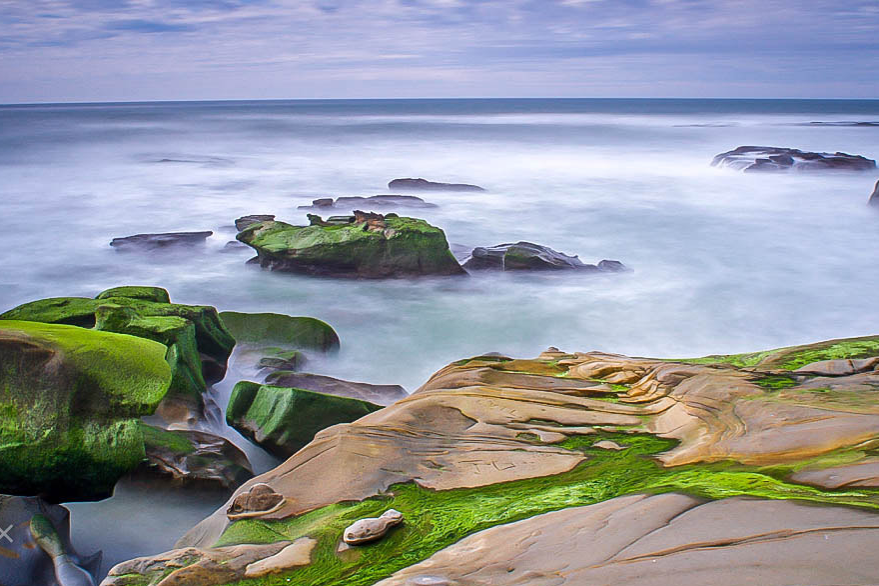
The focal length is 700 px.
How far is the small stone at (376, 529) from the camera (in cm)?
326.0
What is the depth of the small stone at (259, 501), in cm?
380.1
